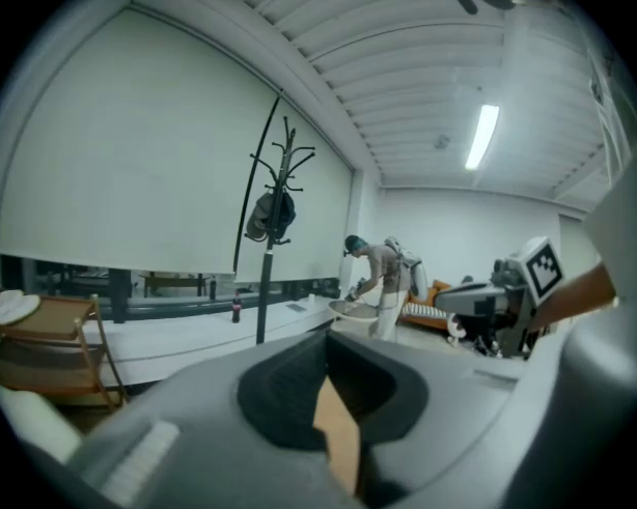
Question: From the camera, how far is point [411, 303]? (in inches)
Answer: It's about 95.5 in away.

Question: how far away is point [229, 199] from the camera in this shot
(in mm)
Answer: Its depth is about 1045 mm.

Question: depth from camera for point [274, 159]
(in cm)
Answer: The depth is 128.1 cm.

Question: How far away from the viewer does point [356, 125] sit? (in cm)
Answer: Close to 182.8 cm.

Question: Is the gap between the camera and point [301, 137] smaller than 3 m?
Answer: Yes

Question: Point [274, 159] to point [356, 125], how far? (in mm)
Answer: My estimate is 1455 mm.

